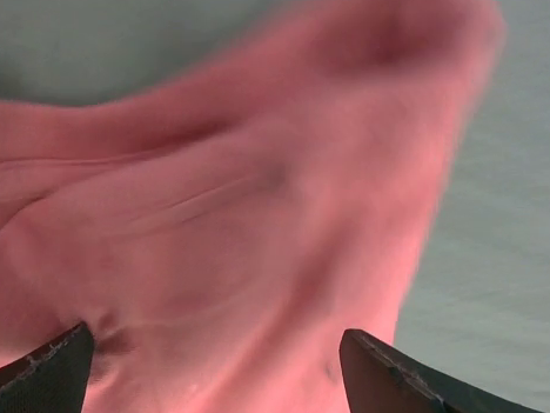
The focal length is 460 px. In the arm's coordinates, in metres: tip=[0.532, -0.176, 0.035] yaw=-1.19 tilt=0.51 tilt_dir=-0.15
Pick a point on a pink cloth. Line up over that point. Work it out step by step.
Pink cloth: pixel (230, 215)
Where the gripper would land: (219, 332)
Gap right in the picture ≈ 0.005 m
Gap up in the picture ≈ 0.037 m
Picture right, in the arm's axes = (cos(yaw), sin(yaw)) = (cos(-1.19), sin(-1.19)) = (0.372, -0.928)
Picture up, in the arm's axes = (-sin(yaw), cos(yaw)) = (0.928, 0.372)
Move = gap right × picture right + gap up × picture up = 0.005 × (0.372, -0.928) + 0.037 × (0.928, 0.372) = (0.036, 0.009) m
Goal = tip + move = (0.532, -0.176) + (0.036, 0.009) = (0.568, -0.167) m
Distance to move = √(0.036² + 0.009²) = 0.037 m
Lined up before the move (within 0.02 m)? 0.037 ≥ 0.02, so no
